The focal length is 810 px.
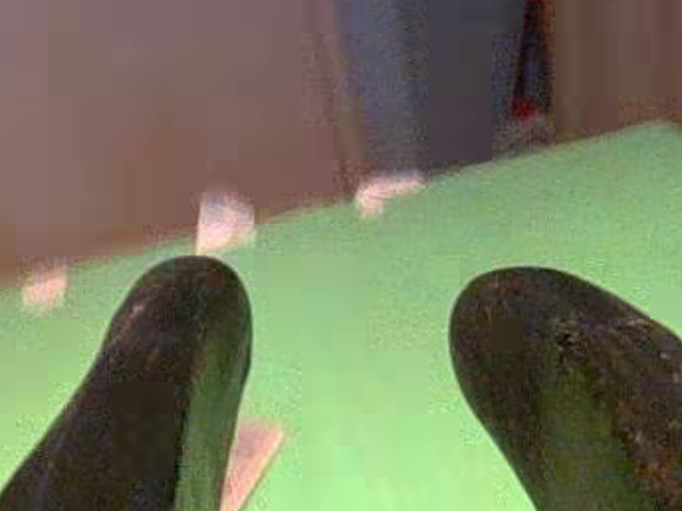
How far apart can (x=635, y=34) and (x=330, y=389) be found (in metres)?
0.59

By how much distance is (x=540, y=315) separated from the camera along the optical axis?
0.08m

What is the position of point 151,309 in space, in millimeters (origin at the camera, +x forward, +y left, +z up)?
(85, 20, -6)

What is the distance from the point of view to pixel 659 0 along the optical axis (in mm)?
775

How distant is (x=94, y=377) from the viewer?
0.241 feet

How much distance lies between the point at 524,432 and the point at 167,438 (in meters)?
0.04

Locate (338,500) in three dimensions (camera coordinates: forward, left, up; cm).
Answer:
(35.9, 0.2, -11.0)

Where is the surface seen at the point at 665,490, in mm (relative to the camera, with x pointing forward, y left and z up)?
(63, -25, -18)

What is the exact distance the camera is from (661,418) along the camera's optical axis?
2.62 inches

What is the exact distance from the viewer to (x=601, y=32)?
2.872 feet

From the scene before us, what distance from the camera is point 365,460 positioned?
375 mm

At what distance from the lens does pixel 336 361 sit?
438 millimetres

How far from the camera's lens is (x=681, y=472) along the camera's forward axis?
63 millimetres

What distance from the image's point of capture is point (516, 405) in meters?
0.09

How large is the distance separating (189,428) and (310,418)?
0.34 metres
